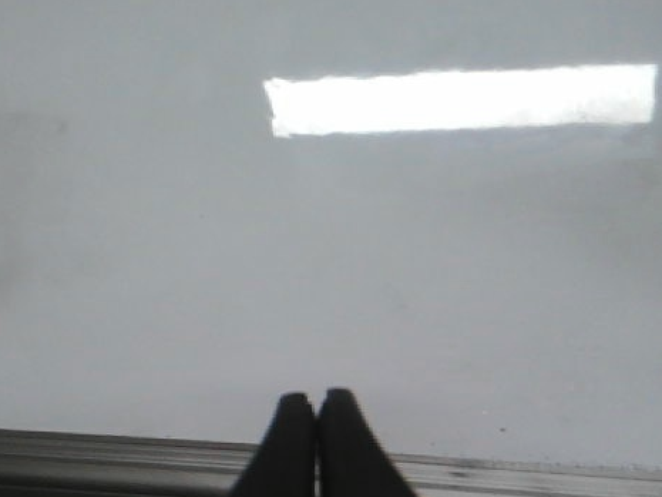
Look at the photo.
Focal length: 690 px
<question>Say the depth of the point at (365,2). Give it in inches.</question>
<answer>Roughly 12.3 inches.</answer>
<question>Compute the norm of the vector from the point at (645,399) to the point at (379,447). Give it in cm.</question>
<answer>Roughly 19.7 centimeters.</answer>
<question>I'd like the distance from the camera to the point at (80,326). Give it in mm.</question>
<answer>Roughly 284 millimeters.</answer>
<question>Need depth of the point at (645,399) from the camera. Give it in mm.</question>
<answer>Roughly 255 millimeters.</answer>
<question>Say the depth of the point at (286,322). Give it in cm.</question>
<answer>Roughly 27.6 centimeters.</answer>
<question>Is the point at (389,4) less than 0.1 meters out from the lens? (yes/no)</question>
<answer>No.</answer>
